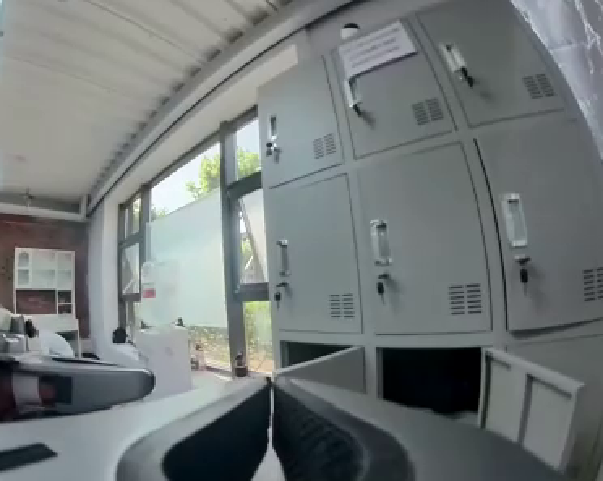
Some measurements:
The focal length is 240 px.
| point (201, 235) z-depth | 2.20 meters |
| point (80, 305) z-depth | 3.07 meters |
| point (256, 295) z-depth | 1.69 meters |
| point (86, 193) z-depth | 3.26 meters |
